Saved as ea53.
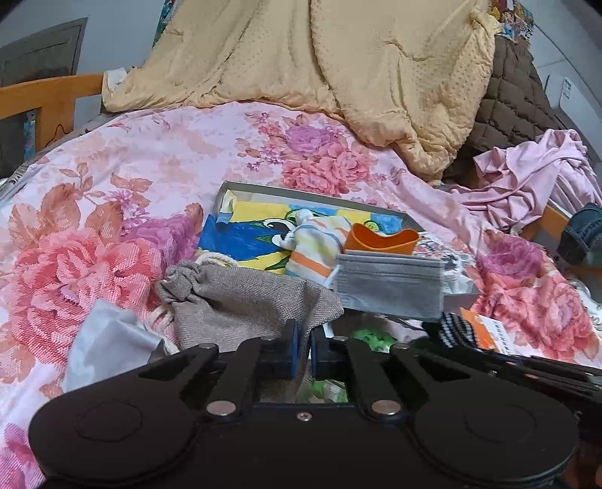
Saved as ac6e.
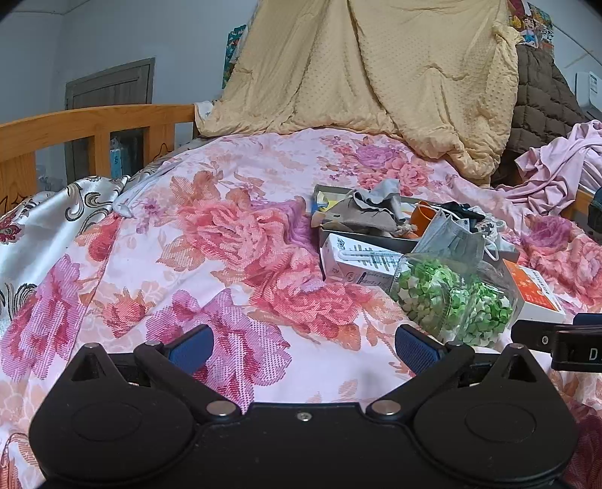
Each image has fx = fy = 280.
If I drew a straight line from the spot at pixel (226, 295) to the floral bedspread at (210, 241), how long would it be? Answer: 7.4 cm.
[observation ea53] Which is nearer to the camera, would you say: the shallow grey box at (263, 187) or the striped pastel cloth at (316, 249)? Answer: The striped pastel cloth.
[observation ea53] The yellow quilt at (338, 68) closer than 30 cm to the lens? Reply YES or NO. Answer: NO.
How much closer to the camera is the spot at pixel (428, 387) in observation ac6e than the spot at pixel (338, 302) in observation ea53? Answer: 8.5 cm.
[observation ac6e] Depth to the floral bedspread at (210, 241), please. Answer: 26.5 cm.
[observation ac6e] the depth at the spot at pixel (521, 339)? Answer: 14.4 cm.
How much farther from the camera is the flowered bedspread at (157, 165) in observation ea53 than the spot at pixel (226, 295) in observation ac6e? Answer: 15.0 cm.
